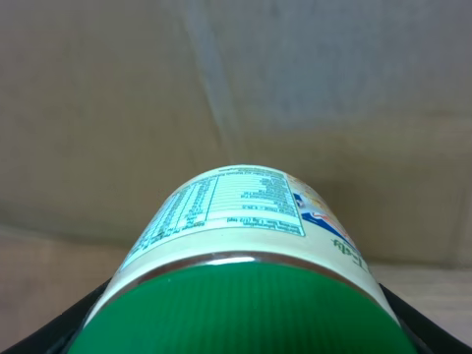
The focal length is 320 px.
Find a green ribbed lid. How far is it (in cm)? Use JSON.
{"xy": [241, 308], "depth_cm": 5.3}
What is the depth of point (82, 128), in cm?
23.1
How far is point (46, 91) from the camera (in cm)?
21.4
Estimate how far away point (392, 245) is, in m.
0.233
